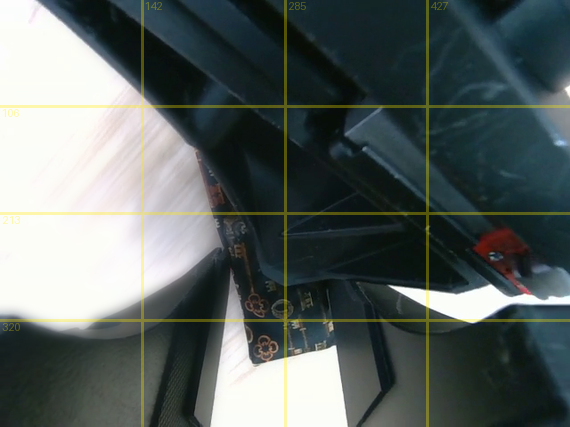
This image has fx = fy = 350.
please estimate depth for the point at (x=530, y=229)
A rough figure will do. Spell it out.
Four centimetres
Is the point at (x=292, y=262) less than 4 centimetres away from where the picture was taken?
No
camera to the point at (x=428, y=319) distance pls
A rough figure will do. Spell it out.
Seven centimetres
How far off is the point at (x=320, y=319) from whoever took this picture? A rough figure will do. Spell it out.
Fourteen centimetres
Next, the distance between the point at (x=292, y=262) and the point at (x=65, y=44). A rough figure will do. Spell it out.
Twelve centimetres
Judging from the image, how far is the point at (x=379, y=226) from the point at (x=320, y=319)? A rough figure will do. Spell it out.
Eight centimetres
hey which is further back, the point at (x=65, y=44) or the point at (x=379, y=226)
The point at (x=65, y=44)
